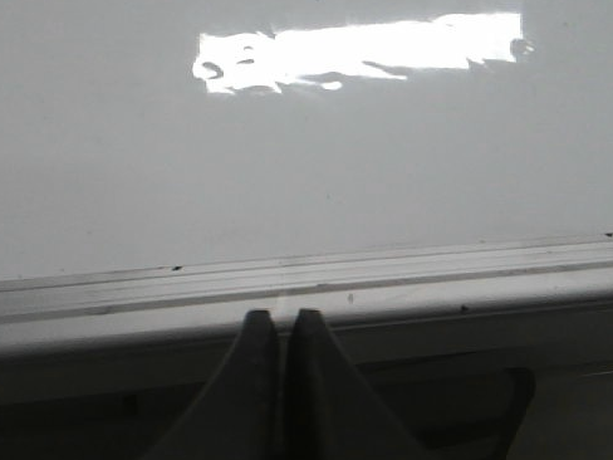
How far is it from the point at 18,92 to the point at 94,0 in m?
0.037

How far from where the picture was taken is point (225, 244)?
6.77 inches

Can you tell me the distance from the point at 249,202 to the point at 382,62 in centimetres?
6.8

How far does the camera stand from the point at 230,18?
19.0 cm

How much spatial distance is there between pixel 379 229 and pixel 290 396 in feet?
0.277

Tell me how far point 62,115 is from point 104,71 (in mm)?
18

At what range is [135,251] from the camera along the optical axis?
16.9 cm

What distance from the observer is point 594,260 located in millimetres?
192

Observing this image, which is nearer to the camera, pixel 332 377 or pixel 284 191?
pixel 332 377

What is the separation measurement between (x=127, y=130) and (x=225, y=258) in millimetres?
47

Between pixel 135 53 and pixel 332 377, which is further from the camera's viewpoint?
pixel 135 53

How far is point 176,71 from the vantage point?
7.20 inches

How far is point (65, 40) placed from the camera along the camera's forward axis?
0.598 feet

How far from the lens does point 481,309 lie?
176 mm

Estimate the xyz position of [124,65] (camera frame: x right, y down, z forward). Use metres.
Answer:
(-0.055, -0.049, 0.182)

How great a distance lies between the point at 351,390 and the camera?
0.087 m

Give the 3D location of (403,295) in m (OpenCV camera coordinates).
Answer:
(0.027, 0.018, 0.173)

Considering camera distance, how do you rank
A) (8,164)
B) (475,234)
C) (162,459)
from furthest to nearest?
(475,234) → (8,164) → (162,459)

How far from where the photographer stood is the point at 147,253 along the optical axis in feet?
0.558

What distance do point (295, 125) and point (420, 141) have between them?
3.9 cm

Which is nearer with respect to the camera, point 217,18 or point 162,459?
point 162,459

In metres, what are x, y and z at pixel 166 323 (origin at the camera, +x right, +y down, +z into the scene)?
(-0.036, 0.024, 0.159)

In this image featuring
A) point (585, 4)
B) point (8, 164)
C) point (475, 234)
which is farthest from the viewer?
point (585, 4)
